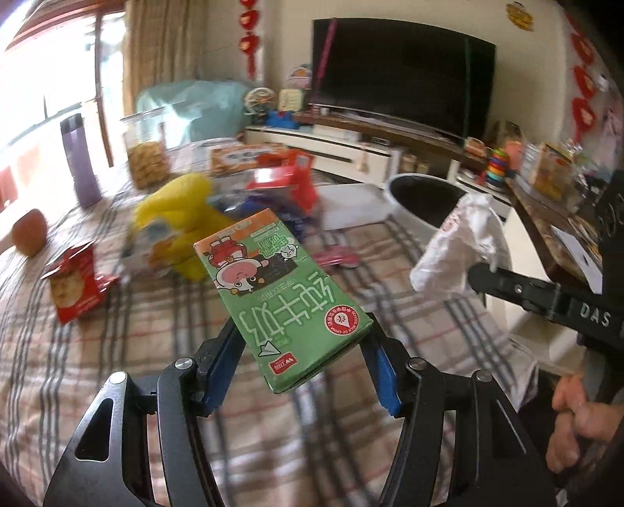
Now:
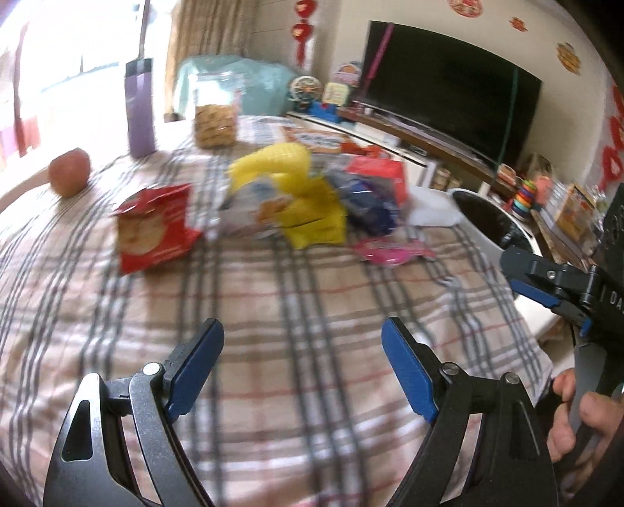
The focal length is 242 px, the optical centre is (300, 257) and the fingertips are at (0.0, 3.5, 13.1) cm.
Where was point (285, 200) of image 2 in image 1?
[174, 237]
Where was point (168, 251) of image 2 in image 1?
[87, 302]
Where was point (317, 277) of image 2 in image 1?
[208, 308]
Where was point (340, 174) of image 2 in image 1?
[233, 195]
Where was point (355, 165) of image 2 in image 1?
[255, 181]
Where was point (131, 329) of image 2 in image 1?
[70, 369]
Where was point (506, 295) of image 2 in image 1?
[456, 289]
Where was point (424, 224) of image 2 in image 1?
[347, 226]
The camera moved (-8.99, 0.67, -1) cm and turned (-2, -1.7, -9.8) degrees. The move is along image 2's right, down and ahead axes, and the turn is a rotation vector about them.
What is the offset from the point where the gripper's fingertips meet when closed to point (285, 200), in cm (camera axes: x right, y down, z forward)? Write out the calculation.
Same point in image 1: (174, 237)
Lens distortion: too large to triangulate
Depth: about 21.1 cm
Right of the camera = (x - centre x) * depth / focal length = (285 - 300) * 21.1 / 242 = -1.3 cm
Down from the camera = (y - centre y) * depth / focal length = (200 - 257) * 21.1 / 242 = -5.0 cm
From the fingertips = (right, down, depth) - fingertips = (-1.3, -5.0, 21.1) - (0.0, 3.5, 13.1) = (-1.3, -8.5, 8.0) cm
Would the fingertips close on that exact spot? no
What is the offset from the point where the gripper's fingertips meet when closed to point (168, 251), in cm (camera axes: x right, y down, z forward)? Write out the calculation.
Same point in image 1: (87, 302)
Lens distortion: too large to triangulate
Depth: about 17.1 cm
Right of the camera: about -10.5 cm
Down from the camera: about -0.4 cm
From the fingertips = (right, down, depth) - fingertips = (-10.5, -0.4, 17.1) - (0.0, 3.5, 13.1) = (-10.5, -3.9, 4.0) cm
Would the fingertips close on that exact spot? no
